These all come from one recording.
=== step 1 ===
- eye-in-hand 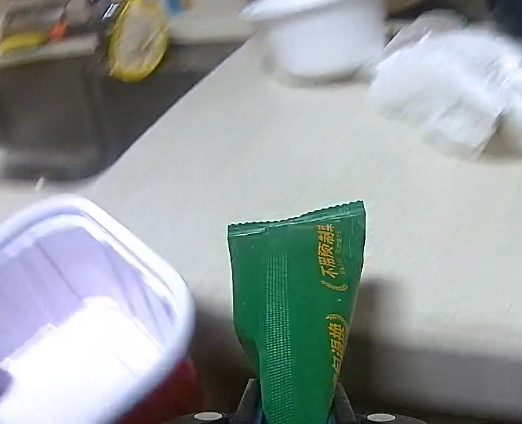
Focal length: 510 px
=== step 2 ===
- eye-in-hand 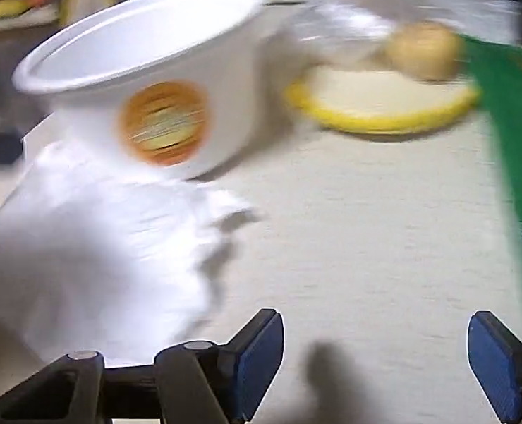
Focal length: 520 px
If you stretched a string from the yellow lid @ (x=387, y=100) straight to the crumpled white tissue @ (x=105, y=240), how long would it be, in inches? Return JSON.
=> {"estimate_in": 7}
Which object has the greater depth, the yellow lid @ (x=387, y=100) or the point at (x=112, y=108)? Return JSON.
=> {"estimate": "yellow lid @ (x=387, y=100)"}
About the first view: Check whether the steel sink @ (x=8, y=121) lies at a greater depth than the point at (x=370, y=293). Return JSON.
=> {"estimate": true}
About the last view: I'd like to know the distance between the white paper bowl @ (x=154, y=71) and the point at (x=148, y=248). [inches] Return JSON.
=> {"estimate_in": 3}
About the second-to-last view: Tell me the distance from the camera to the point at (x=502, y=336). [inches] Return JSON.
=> {"estimate_in": 9}
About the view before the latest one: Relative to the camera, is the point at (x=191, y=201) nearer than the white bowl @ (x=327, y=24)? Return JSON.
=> {"estimate": true}
